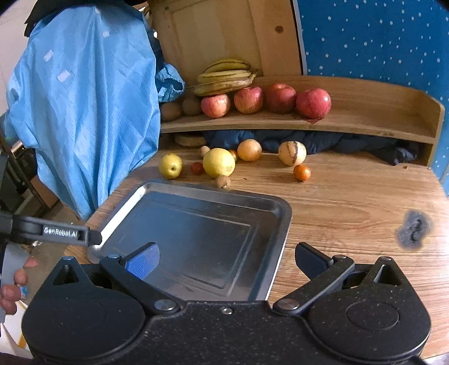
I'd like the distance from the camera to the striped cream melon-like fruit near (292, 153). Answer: about 35.0 cm
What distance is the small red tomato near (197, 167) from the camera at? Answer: about 41.1 cm
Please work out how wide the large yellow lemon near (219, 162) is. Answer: about 6.1 cm
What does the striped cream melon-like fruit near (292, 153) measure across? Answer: about 5.3 cm
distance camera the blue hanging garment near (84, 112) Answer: about 35.8 cm
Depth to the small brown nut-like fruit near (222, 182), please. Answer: about 35.2 cm
